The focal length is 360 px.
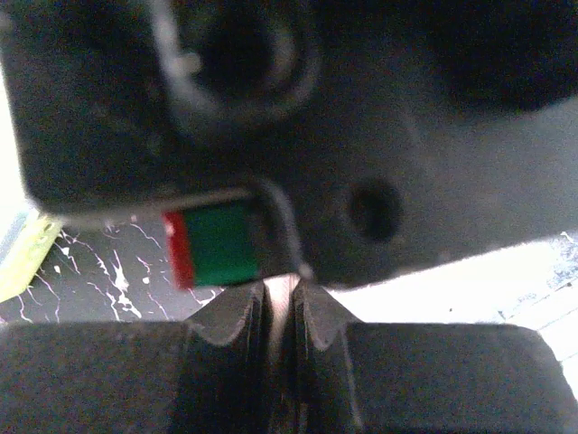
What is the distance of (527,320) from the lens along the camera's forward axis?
260 millimetres

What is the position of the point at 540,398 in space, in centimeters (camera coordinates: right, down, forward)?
(2.2, 1.5, 3.0)

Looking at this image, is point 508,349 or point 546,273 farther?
point 546,273

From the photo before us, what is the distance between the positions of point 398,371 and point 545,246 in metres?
0.28

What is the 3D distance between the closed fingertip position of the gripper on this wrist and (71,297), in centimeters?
27.2

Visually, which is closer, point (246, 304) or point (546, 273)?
point (246, 304)

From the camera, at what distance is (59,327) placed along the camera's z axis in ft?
0.11

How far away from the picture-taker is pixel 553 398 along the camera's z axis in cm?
3.0

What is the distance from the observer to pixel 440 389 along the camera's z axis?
30 millimetres

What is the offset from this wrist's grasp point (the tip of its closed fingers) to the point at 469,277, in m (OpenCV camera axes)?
(0.141, 0.024, 0.113)

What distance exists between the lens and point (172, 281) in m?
0.31

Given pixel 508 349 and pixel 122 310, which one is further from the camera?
pixel 122 310

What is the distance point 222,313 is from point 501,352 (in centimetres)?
6.5

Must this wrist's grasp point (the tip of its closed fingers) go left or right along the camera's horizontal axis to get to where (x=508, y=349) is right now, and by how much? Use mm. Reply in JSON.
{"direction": "right", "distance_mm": 22}

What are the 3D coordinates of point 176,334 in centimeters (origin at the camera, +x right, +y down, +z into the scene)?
(-1.0, 1.1, 3.4)

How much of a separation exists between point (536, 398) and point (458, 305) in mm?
267

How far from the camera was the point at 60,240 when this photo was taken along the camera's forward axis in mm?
323

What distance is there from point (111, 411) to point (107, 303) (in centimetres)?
33.3

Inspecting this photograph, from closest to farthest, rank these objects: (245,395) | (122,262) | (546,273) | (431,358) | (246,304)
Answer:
(431,358) < (245,395) < (246,304) < (546,273) < (122,262)

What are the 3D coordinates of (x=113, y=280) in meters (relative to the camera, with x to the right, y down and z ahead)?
(-0.152, 0.055, 0.318)

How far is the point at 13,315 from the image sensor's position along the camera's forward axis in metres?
0.34

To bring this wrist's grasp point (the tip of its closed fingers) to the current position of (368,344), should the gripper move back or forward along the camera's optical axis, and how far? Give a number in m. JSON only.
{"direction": "back", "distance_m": 0.116}

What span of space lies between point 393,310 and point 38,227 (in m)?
0.29

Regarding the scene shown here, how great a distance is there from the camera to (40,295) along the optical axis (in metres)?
0.34

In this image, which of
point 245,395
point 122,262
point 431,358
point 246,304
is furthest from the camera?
point 122,262

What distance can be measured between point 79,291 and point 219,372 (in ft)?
1.11

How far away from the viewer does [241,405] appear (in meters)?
0.06
